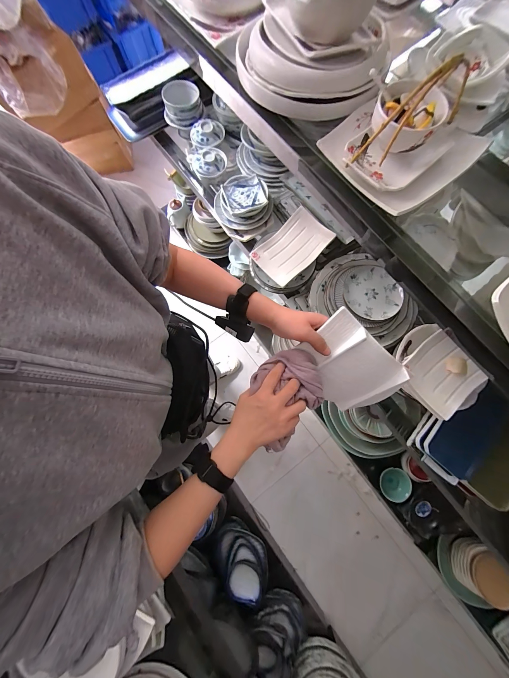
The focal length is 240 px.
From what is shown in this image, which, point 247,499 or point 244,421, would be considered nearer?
point 244,421

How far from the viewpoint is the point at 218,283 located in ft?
1.28

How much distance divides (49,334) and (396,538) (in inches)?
66.41

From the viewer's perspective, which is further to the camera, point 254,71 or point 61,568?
point 254,71

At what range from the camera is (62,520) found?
0.643ft

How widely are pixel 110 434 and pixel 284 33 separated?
779mm

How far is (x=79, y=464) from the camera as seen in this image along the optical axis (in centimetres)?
20.0

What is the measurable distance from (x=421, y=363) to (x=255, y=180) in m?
0.74

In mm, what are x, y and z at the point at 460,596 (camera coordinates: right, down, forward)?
(911, 1139, 1068)

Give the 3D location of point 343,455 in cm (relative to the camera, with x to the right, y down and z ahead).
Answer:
(47.5, 62.4, 129.1)

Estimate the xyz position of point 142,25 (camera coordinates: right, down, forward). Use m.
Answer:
(-0.678, -1.905, 1.465)

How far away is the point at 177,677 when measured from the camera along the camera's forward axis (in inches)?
23.84

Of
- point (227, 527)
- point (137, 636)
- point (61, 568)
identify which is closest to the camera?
point (61, 568)

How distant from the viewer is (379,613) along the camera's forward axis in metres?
1.14

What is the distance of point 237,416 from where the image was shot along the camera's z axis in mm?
355

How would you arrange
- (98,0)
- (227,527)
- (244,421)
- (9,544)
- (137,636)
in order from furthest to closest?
(98,0), (227,527), (137,636), (244,421), (9,544)

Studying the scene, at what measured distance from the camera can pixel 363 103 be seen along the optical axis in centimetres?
48.3

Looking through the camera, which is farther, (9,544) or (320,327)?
(320,327)

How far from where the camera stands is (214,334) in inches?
52.87

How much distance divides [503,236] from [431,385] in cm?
53.0

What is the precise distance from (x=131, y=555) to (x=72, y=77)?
2096 millimetres

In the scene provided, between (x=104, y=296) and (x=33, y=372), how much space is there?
9.1 cm

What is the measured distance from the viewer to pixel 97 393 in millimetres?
206
